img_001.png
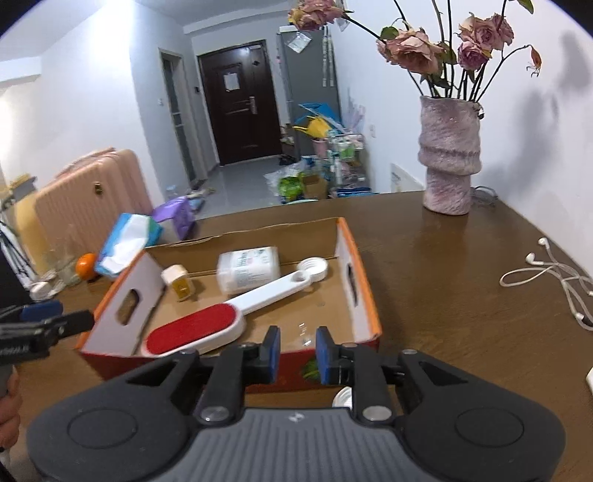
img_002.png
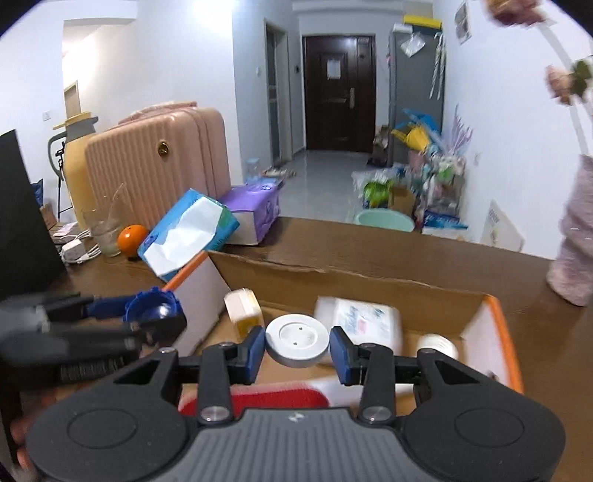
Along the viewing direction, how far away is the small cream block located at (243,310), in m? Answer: 0.276
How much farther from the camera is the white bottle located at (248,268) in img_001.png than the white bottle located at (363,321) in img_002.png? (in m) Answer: 0.114
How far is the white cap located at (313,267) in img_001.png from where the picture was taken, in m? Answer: 0.390
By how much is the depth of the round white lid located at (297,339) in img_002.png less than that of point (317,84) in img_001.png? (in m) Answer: 2.295
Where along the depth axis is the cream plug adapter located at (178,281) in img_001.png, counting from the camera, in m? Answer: 0.380
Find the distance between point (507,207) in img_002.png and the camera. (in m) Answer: 0.953
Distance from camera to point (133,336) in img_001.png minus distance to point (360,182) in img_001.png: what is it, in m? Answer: -1.703
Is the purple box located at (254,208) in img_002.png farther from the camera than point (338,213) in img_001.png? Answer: no
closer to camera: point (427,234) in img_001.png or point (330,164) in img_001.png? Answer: point (427,234) in img_001.png
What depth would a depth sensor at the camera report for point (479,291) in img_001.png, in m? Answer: 0.320
